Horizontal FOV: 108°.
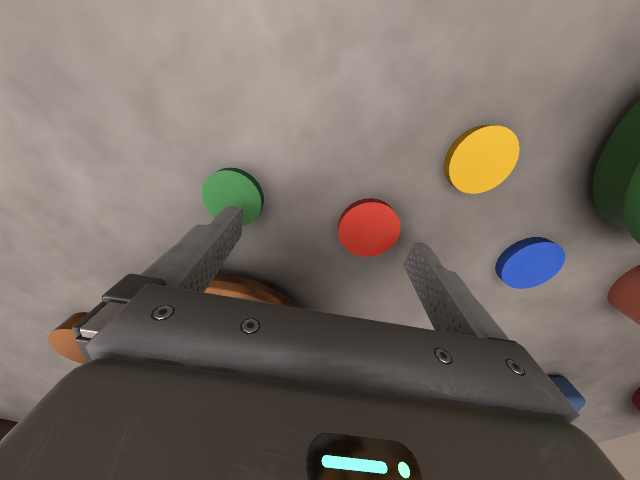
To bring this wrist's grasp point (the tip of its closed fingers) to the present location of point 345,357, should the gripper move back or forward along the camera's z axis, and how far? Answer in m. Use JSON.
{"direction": "back", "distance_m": 0.098}

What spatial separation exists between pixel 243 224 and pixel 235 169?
0.125 feet

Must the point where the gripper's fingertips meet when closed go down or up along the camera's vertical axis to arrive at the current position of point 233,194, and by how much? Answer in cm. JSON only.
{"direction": "up", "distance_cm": 2.9}

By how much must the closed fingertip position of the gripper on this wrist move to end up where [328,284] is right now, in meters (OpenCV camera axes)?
(0.002, 0.040, 0.050)

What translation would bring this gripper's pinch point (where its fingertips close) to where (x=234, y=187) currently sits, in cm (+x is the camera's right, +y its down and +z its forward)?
(-6.2, -3.4, 0.1)

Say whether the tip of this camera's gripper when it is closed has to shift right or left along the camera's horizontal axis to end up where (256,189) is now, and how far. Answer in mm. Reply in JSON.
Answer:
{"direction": "left", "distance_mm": 47}

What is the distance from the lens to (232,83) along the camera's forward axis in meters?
0.132

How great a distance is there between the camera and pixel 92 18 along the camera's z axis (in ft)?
0.394

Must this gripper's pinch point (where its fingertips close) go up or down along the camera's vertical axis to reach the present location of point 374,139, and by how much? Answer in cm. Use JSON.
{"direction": "up", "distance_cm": 6.1}

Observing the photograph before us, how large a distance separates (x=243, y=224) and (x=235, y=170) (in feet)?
0.123

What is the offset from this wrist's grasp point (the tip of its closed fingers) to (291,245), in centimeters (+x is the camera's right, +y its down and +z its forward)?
(-2.8, 0.5, 3.2)

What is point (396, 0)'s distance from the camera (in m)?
0.114

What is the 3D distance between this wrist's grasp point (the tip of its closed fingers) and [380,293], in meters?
0.087

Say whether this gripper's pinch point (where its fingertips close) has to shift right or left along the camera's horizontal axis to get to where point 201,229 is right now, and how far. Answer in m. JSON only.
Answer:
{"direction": "left", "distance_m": 0.062}

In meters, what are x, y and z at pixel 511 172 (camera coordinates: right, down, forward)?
(0.126, -0.044, 0.153)

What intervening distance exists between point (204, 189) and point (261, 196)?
37mm

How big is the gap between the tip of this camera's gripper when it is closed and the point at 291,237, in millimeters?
39

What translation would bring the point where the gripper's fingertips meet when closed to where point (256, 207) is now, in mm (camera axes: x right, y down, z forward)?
(-49, -21, 8)

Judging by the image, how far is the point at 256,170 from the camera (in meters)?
0.156

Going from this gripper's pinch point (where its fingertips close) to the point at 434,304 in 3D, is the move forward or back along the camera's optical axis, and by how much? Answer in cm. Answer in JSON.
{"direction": "back", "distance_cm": 3.4}
